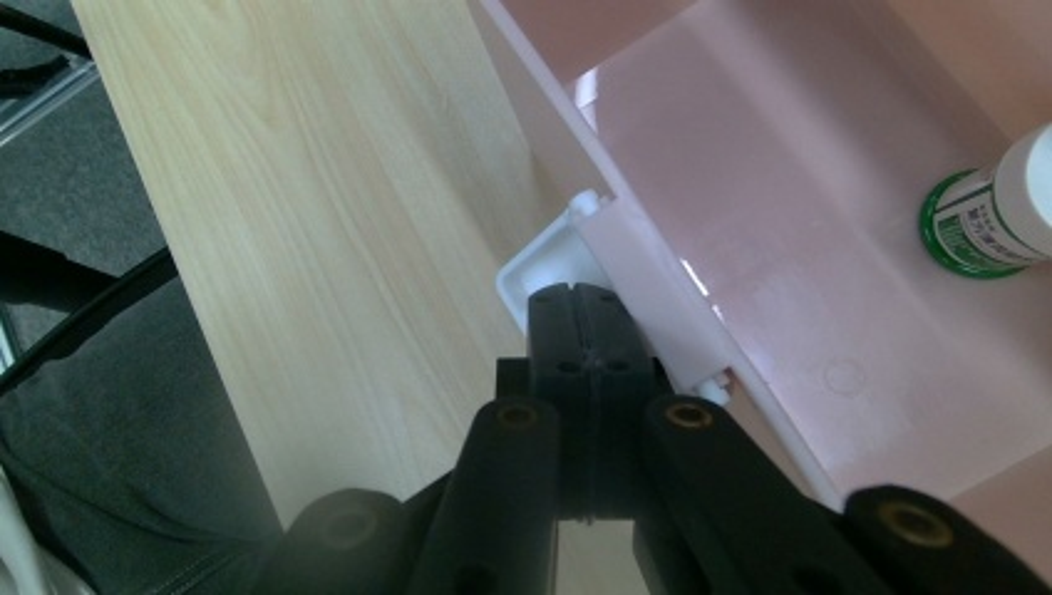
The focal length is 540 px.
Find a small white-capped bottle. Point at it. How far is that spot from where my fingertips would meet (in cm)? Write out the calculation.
Where the fingertips would meet: pixel (567, 328), depth ≈ 11.2 cm
Small white-capped bottle: pixel (991, 216), depth ≈ 16.0 cm
Forward = object depth − fingertip depth = 16.0 − 11.2 = 4.8 cm
Right of the fingertips ≈ 13.1 cm
Down from the fingertips ≈ -3.0 cm
Total distance = √(forward² + right² + down²) = √(4.8² + 13.1² + (-3.0)²) = 14.3 cm
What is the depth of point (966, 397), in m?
0.186
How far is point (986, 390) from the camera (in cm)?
18.6
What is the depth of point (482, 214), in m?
0.225
